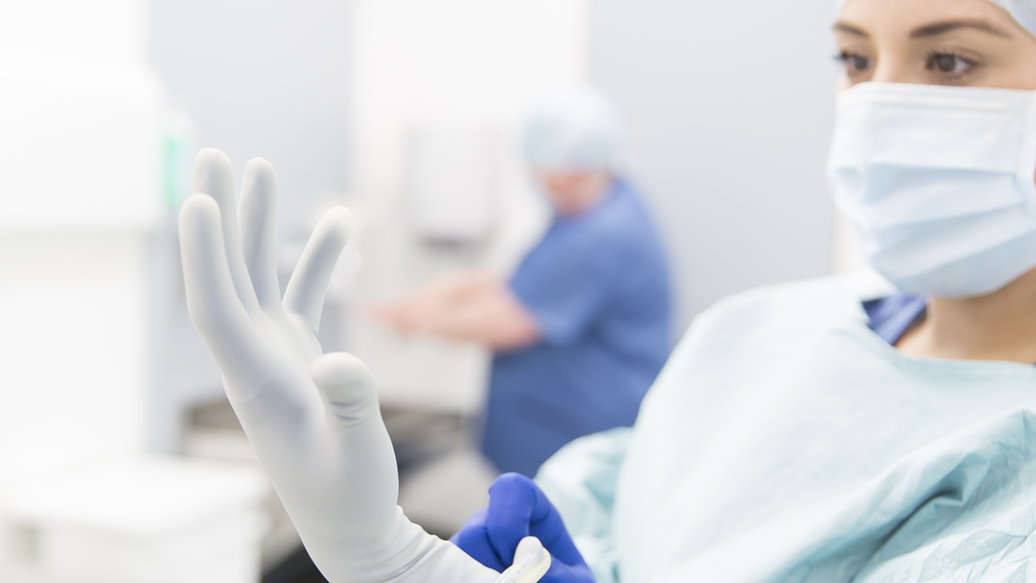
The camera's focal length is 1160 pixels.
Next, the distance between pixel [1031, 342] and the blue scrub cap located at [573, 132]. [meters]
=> 1.511 m.
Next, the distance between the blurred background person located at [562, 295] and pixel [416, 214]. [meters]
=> 0.901 m.
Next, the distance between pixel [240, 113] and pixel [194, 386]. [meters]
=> 0.679 m.
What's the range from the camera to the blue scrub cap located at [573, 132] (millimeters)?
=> 2748 mm.
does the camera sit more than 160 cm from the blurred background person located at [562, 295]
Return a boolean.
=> True
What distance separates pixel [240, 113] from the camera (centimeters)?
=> 286.2 cm.
